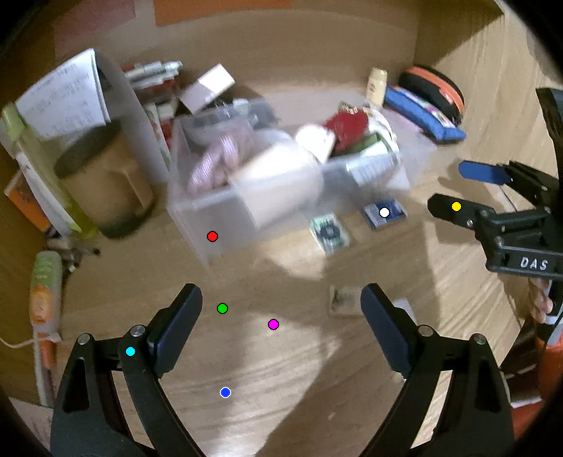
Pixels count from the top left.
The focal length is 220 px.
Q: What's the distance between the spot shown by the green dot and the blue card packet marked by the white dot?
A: 18.1 cm
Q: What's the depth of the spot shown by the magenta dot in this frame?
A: 15.3 cm
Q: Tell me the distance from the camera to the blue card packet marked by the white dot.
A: 20.9 cm
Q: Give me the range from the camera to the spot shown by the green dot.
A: 16.1 cm
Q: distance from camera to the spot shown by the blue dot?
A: 12.0 cm
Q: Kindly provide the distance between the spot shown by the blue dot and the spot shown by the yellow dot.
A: 20.7 cm
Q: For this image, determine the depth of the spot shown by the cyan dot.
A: 5.1 cm
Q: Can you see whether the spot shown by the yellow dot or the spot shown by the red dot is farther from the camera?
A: The spot shown by the red dot
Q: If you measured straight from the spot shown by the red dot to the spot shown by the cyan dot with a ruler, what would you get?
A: 11.6 cm
